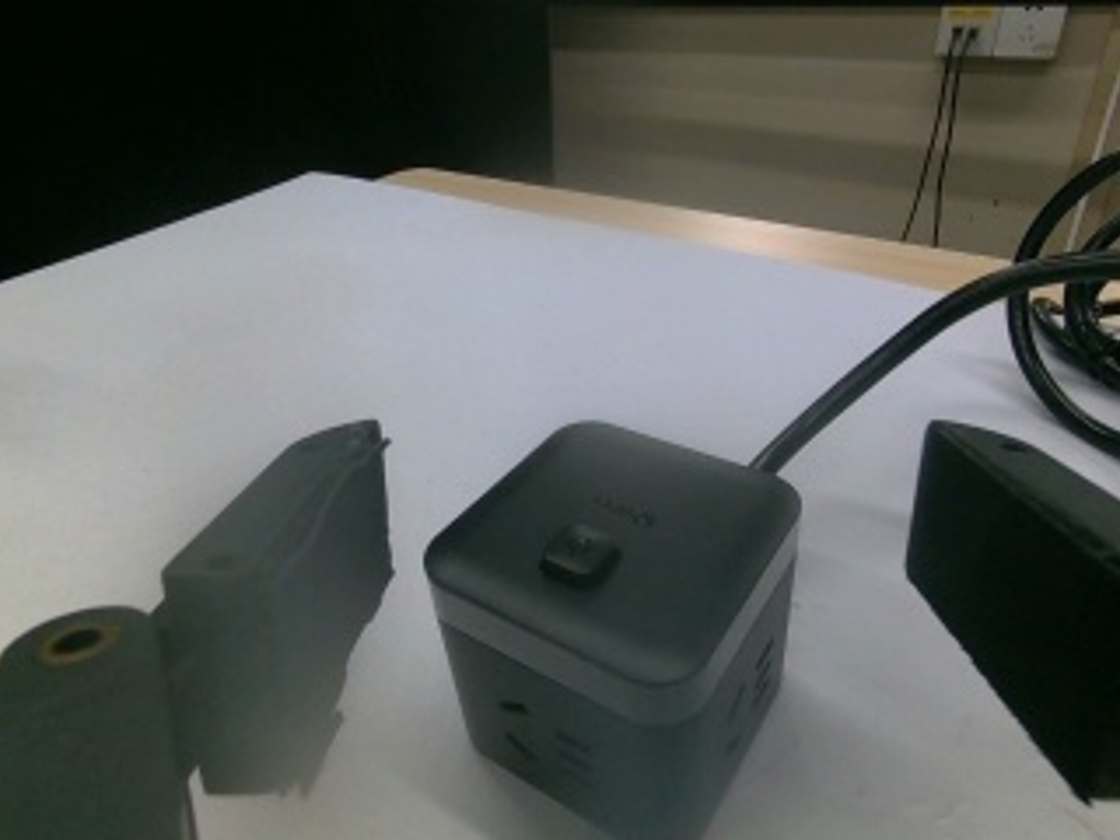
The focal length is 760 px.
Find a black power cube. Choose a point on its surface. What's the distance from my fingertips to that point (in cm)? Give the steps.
Where the fingertips would meet: pixel (639, 478), depth ≈ 11.2 cm
Black power cube: pixel (621, 593), depth ≈ 13.3 cm
Ahead = object depth - fingertip depth = 13.3 - 11.2 = 2.1 cm
Right of the fingertips ≈ -0.1 cm
Down from the fingertips ≈ 2.2 cm
Distance = √(ahead² + right² + down²) = √(2.1² + (-0.1)² + 2.2²) = 3.0 cm
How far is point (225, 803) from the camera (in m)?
0.17
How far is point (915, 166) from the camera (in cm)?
131.5
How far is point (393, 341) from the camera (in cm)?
34.6
